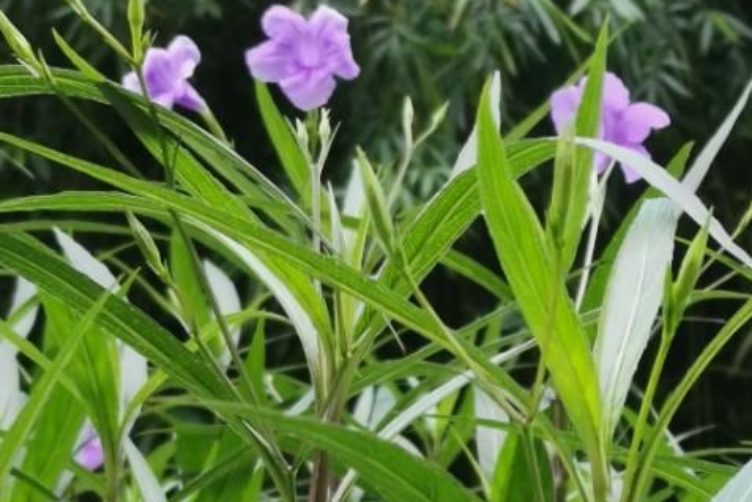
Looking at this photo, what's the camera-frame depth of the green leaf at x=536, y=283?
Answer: Roughly 737 mm.
